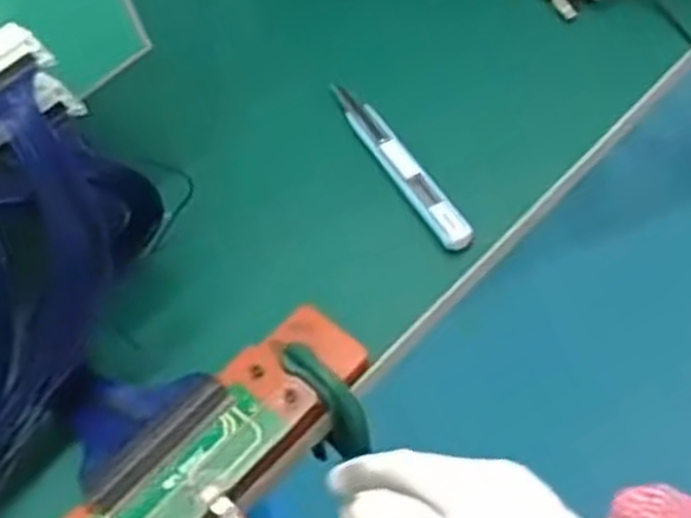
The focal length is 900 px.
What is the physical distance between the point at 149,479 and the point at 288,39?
0.402 m

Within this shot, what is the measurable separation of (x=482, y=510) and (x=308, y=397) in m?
0.103

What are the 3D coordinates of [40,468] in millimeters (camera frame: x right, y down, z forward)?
(-149, 103, 452)

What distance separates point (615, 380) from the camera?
1.869m

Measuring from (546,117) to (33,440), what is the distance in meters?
0.430

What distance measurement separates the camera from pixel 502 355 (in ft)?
6.142

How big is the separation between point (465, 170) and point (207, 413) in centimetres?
34.9

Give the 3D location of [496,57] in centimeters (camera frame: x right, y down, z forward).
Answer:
(11.7, -15.6, 68.7)

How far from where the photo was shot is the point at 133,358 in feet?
1.582

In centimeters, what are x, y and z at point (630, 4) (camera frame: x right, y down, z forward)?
(20.1, -18.0, 62.3)

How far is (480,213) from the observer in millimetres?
731

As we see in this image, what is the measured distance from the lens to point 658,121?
1516 mm

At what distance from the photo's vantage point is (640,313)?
1795mm

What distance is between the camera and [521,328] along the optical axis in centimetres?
185.1

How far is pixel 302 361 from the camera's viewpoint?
471 mm

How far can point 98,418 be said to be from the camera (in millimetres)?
463

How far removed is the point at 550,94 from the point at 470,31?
80mm

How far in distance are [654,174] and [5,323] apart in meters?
1.389
